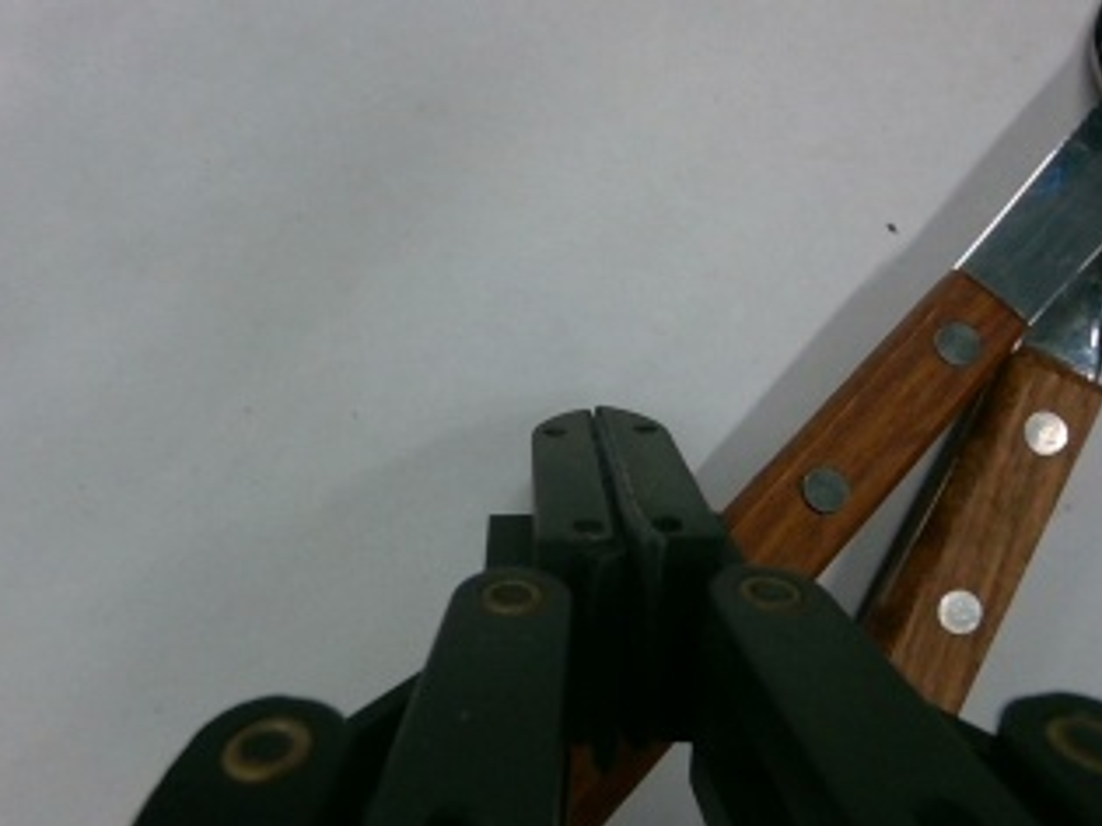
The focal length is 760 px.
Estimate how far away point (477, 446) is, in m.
0.112
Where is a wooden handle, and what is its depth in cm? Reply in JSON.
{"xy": [967, 561], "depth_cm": 10.7}
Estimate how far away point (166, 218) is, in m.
0.113
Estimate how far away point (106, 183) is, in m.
0.114
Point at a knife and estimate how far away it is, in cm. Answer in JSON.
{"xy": [795, 516], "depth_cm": 10.1}
